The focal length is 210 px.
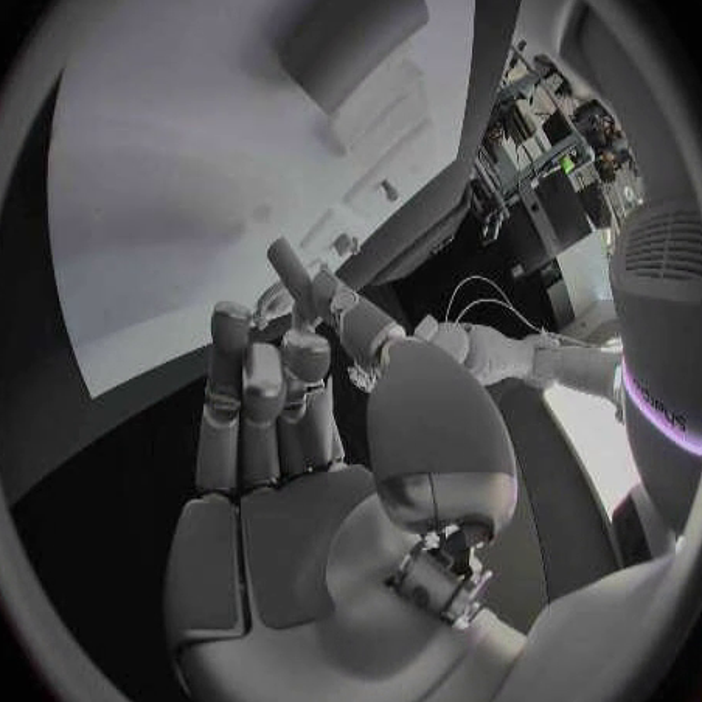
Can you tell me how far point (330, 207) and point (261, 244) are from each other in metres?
0.076

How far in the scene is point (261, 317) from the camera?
0.894 feet

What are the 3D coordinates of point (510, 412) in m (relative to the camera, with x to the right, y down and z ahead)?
(1.976, 0.617, 2.111)

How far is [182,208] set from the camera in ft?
0.265

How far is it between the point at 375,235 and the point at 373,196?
0.507ft

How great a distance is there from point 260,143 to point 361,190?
0.127 m

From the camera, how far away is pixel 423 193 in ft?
1.053

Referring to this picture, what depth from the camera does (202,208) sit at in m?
0.092

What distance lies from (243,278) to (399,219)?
0.319 m

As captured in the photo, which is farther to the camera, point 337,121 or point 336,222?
point 336,222

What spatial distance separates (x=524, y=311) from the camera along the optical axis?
2.545m

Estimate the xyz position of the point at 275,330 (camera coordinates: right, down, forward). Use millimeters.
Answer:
(-167, -37, 442)

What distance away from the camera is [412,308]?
3418mm

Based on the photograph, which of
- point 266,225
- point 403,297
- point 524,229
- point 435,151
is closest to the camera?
point 266,225

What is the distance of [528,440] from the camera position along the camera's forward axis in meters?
1.930

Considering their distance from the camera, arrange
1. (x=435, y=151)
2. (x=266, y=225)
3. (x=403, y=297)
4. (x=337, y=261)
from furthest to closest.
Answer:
(x=403, y=297)
(x=337, y=261)
(x=435, y=151)
(x=266, y=225)

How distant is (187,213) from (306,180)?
0.091 metres

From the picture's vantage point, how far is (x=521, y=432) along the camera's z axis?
6.520 feet

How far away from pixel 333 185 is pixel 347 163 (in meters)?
0.022

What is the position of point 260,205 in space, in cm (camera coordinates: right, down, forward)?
(-6.4, -8.3, 12.6)

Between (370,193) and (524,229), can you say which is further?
(524,229)

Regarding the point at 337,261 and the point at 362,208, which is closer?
the point at 362,208

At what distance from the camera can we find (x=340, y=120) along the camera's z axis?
104 millimetres
